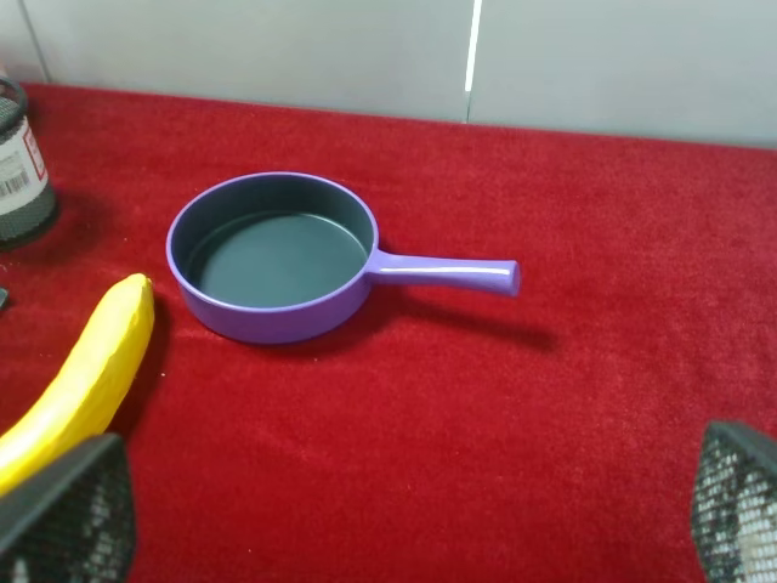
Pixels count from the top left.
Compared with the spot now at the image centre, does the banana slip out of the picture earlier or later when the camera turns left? Later.
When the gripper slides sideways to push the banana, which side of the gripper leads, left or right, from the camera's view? Left.
